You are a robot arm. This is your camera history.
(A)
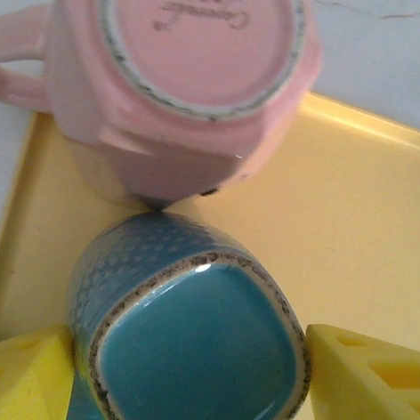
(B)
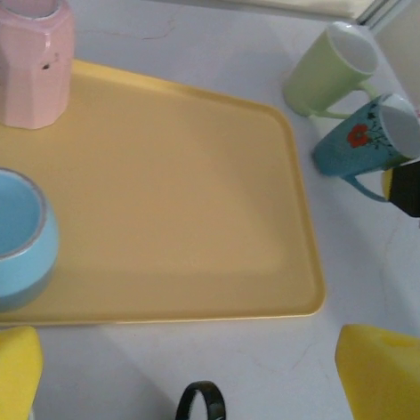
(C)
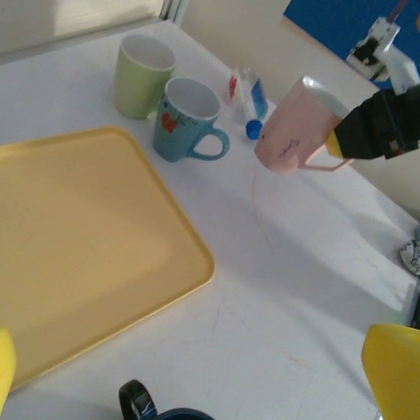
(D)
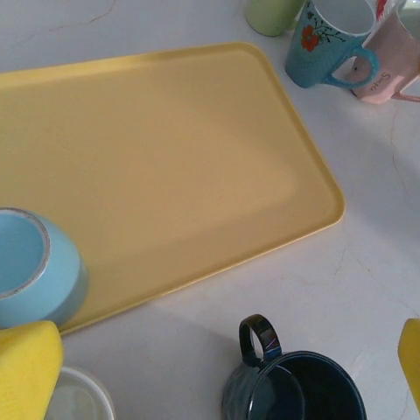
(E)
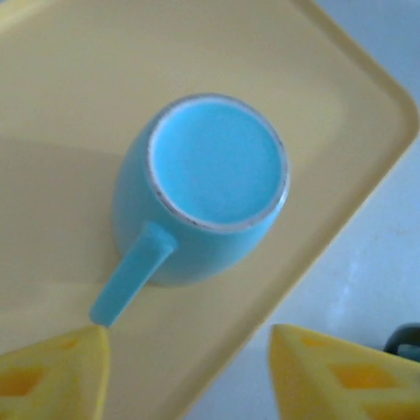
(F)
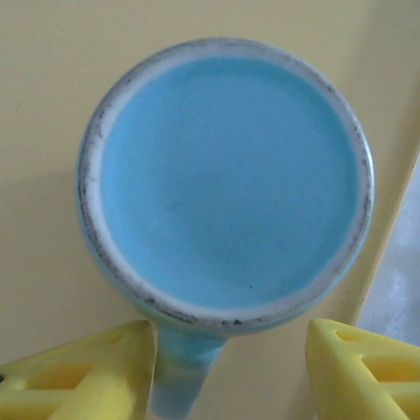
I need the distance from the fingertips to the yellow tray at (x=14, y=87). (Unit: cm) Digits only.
15.6

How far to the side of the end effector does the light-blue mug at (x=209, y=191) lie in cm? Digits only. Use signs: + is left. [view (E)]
-0.8

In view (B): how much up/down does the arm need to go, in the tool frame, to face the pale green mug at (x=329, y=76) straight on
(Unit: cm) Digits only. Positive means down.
-3.8

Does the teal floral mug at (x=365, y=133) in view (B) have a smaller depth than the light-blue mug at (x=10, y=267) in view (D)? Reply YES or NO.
NO.

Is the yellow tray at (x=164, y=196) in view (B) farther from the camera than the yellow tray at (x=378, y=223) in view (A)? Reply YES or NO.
YES.

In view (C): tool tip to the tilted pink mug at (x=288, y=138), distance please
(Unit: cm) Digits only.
38.2

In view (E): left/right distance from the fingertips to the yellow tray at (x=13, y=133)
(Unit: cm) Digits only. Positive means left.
+11.1

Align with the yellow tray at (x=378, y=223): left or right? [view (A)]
right

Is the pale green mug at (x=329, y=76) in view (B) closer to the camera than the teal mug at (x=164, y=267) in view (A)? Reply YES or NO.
NO.

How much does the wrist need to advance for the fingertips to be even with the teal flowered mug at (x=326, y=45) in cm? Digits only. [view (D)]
36.4

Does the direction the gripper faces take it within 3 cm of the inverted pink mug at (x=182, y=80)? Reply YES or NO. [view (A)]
NO.

